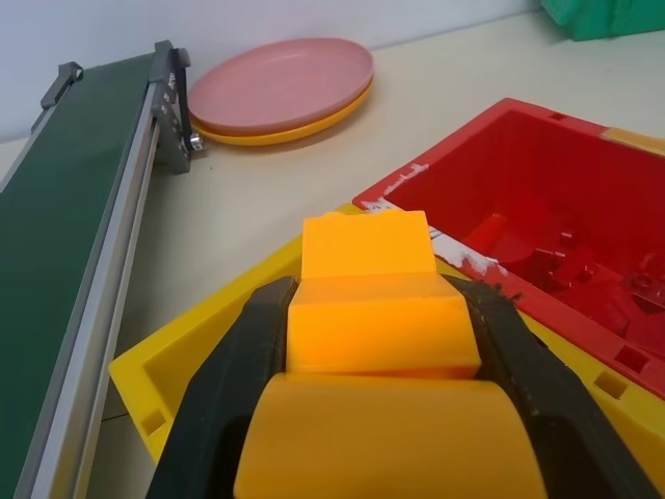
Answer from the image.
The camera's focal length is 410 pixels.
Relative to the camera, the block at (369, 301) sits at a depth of 2.8 in.
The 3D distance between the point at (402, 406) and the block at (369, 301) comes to 0.7 in.
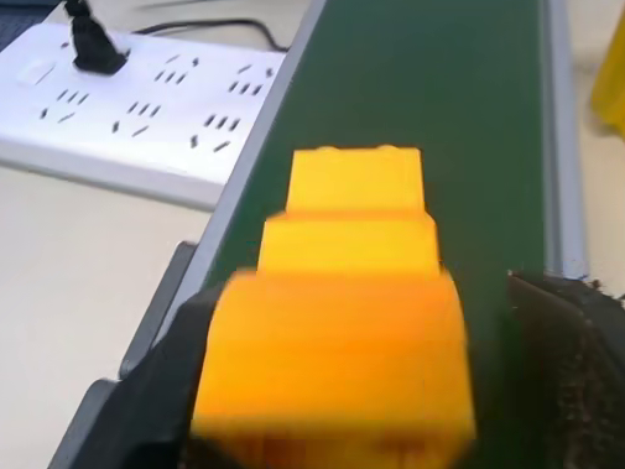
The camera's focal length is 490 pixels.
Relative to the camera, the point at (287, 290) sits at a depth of 3.0 in.
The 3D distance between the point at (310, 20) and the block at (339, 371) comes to 6.4 in.
